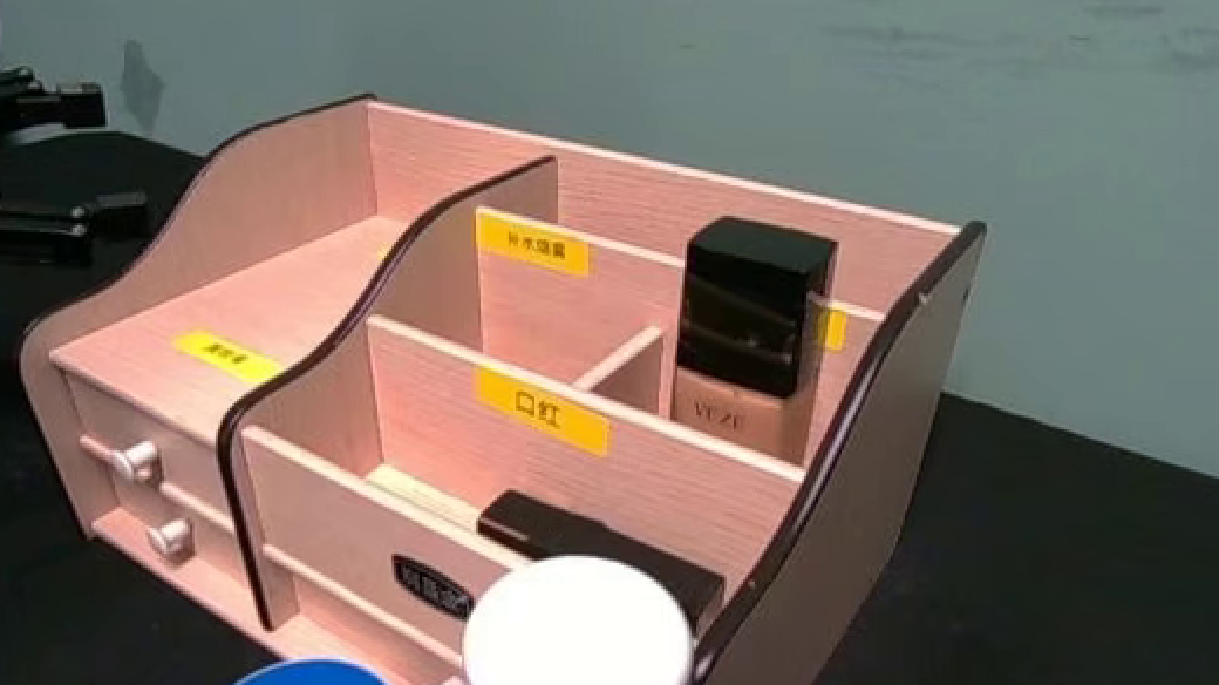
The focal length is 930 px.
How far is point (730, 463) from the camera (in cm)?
24.7
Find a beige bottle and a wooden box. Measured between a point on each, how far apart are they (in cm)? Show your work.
Beige bottle: pixel (744, 383), depth ≈ 27.0 cm
Wooden box: pixel (296, 385), depth ≈ 29.5 cm
Offset across the image ≈ 13.8 cm
Depth offset = 29.5 − 27.0 = 2.5 cm
Total distance = √(offset across the image² + depth offset²) = √(13.8² + 2.5²) = 14.0 cm
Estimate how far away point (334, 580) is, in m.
0.291
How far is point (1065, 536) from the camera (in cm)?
37.9
